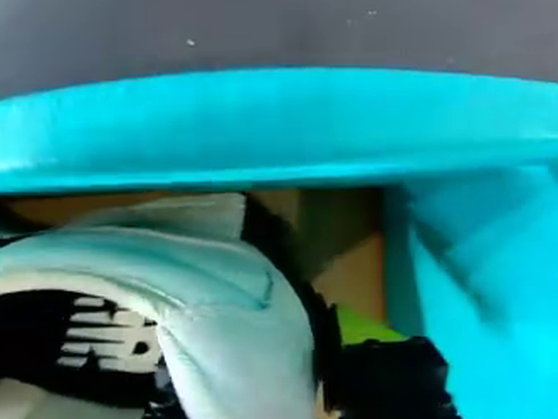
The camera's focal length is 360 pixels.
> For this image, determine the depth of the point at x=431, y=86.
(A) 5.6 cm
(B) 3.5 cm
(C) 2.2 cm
B
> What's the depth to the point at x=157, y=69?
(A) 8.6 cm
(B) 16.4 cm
B
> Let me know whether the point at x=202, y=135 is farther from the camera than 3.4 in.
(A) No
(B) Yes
A
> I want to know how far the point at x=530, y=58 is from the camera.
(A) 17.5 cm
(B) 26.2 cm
A
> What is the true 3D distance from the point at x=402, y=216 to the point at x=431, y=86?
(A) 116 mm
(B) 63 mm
A
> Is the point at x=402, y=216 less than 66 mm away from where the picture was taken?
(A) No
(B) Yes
A
